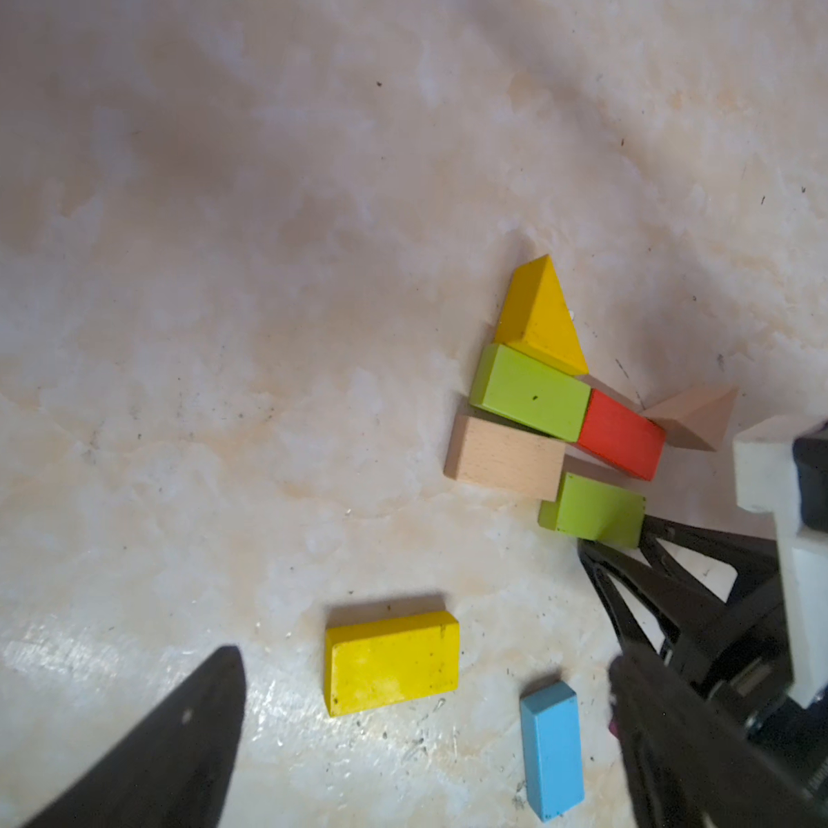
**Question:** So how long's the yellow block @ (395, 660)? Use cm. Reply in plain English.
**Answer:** 6.1cm end to end.

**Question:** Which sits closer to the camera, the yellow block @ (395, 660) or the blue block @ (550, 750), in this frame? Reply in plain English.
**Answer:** The yellow block is nearer.

